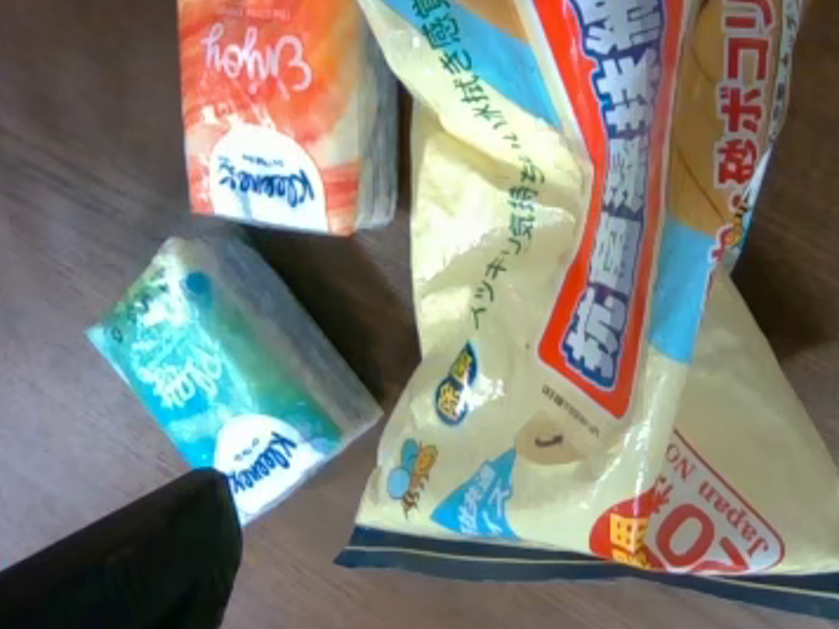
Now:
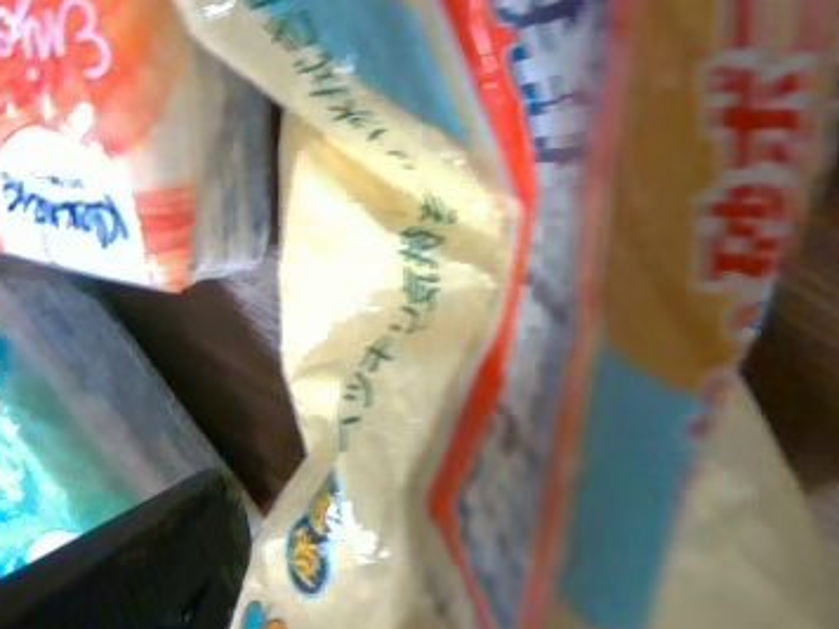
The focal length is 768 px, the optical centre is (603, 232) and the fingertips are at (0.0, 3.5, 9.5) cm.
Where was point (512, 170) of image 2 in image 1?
[590, 146]
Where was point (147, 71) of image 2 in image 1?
[334, 86]
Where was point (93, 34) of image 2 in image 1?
[300, 62]
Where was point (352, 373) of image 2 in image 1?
[478, 281]
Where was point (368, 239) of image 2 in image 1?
[483, 195]
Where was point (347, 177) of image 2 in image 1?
[466, 156]
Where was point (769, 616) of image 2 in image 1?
[751, 406]
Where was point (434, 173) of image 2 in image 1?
[535, 149]
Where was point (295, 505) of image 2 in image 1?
[436, 372]
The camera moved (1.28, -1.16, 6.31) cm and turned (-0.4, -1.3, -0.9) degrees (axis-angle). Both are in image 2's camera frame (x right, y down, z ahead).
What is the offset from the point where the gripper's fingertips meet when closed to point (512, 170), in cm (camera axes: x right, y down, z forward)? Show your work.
Match in image 1: (590, 146)
Lens distortion: small
Corrected for the turn = (590, 146) rotated by (0.4, 1.3, 0.9) degrees = (609, 141)
Parallax in x = 609 - 512 = 97 px
Pixels from centre = 609 - 603 = 6 px
Depth = (focal length · move right - pixels from centre · move ahead) / parallax = (768 · 1.28 - 6 · 6.31) / 97 = (983.04 - 37.86) / 97 = 945.18 / 97 = 9.7 cm
Right of the camera = (x - centre x) · depth / focal length = (512 - 603) · 9.7 / 768 = -1.1 cm
Down from the camera = (y - centre y) · depth / focal length = (170 - 232) · 9.7 / 768 = -0.8 cm
Offset = (right, down, depth) - fingertips = (-1.1, -0.8, 9.7) - (0.0, 3.5, 9.5) = (-1.1, -4.3, 0.2) cm
If I closed now, would that point be between the fingertips? no
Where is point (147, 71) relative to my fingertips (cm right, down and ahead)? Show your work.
Match in image 1: (334, 86)
Lens distortion: small
Corrected for the turn = (334, 86) rotated by (0.4, 1.3, 0.9) degrees = (355, 78)
Parallax in x = 355 - 147 = 208 px
Pixels from centre = 355 - 603 = -248 px
Depth = (focal length · move right - pixels from centre · move ahead) / parallax = (768 · 1.28 - (-248) · 6.31) / 208 = (983.04 - (-1564.88)) / 208 = 2547.92 / 208 = 12.2 cm
Right of the camera = (x - centre x) · depth / focal length = (147 - 603) · 12.2 / 768 = -7.2 cm
Down from the camera = (y - centre y) · depth / focal length = (71 - 232) · 12.2 / 768 = -2.6 cm
Offset = (right, down, depth) - fingertips = (-7.2, -2.6, 12.2) - (0.0, 3.5, 9.5) = (-7.2, -6.1, 2.7) cm
If I closed now, would that point be between the fingertips? no
